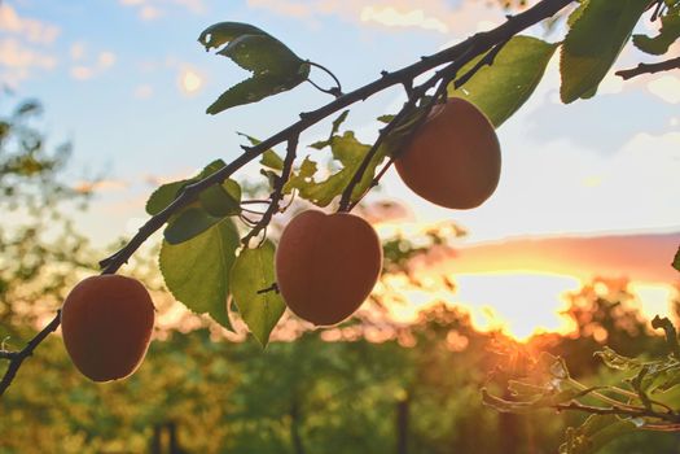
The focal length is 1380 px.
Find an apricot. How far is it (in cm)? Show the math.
Location: (327, 265)
Opposite edges: (308, 321), (345, 213)
Apparent span = sqrt((345 - 308)^2 + (321 - 213)^2) = 114 px
Real span ≈ 4.6 cm
Depth = focal length * real span / apparent span = 1380 * 4.6 / 114 = 55.7 cm
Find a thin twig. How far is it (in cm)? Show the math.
Location: (276, 191)
Opposite edges: (246, 247), (298, 136)
Apparent span = sqrt((298 - 246)^2 + (247 - 136)^2) = 123 px
Real span ≈ 4.9 cm
Depth = focal length * real span / apparent span = 1380 * 4.9 / 123 = 55.0 cm
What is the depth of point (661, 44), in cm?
59.0
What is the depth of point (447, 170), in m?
0.549
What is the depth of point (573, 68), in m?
0.534
